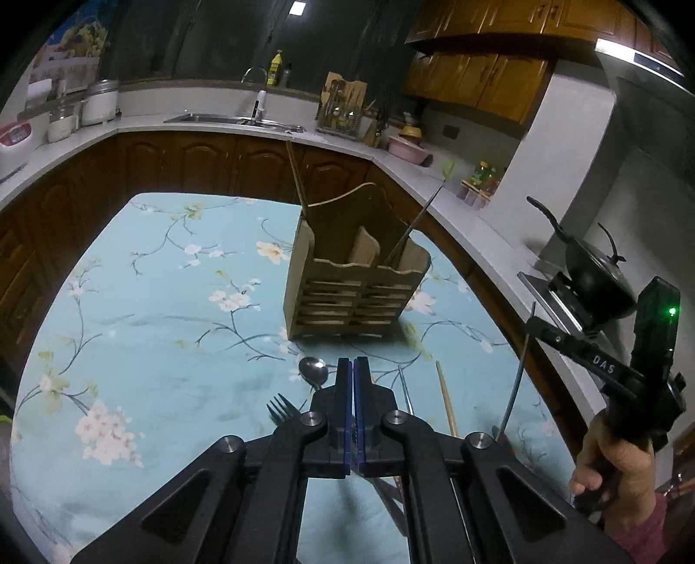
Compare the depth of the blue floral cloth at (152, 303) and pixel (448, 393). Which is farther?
Pixel (448, 393) is more distant.

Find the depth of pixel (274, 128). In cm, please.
Close to 129.3 cm.

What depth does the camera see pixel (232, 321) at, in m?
I'd say 0.324 m.

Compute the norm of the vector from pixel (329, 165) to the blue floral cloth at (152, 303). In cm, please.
It comes to 128.9 cm.

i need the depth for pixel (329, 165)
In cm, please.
Its depth is about 135.7 cm.

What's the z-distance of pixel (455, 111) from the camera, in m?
That's 1.394 m.

